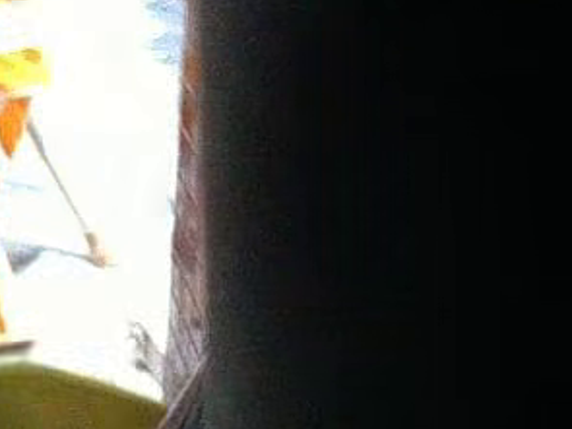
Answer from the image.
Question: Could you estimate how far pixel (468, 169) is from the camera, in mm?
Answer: 49 mm.

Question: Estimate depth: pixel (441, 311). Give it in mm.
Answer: Pixel (441, 311) sits about 52 mm away.

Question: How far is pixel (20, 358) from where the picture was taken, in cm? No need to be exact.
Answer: Somewhere near 116 cm.

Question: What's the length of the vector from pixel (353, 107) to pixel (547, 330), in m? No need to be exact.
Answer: Approximately 0.02 m.

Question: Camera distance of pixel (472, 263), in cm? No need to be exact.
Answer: Its depth is about 5 cm.

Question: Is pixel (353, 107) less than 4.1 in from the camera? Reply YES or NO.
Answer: YES.

